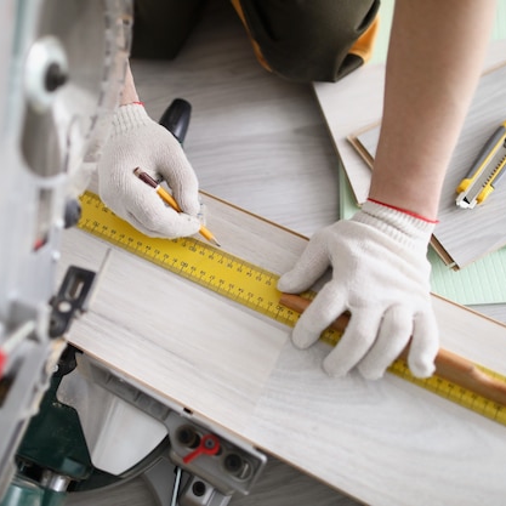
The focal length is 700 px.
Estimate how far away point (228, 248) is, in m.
0.804
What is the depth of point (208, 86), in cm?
102.6
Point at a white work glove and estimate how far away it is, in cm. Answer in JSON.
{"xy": [369, 291], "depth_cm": 72.0}
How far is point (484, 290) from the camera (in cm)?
85.9
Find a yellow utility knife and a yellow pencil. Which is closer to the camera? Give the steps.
Yellow utility knife: pixel (500, 155), depth ≈ 87.5 cm
Yellow pencil: pixel (171, 200), depth ≈ 79.1 cm
Depths: 79.1 < 87.5
Answer: yellow pencil
